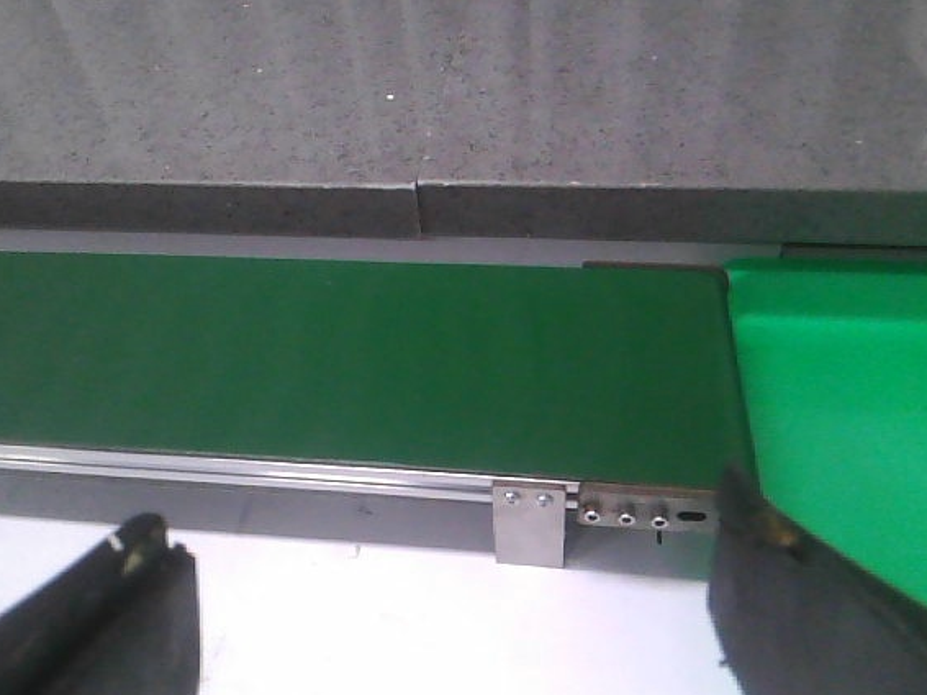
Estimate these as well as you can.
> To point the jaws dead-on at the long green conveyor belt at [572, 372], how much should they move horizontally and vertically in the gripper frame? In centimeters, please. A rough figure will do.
It's 7 centimeters right and 8 centimeters down in the gripper's frame.
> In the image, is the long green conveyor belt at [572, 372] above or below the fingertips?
The long green conveyor belt at [572, 372] appears above the fingertips in the image.
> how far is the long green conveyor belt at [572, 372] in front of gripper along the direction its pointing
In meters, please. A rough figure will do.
Around 0.28 meters to go.
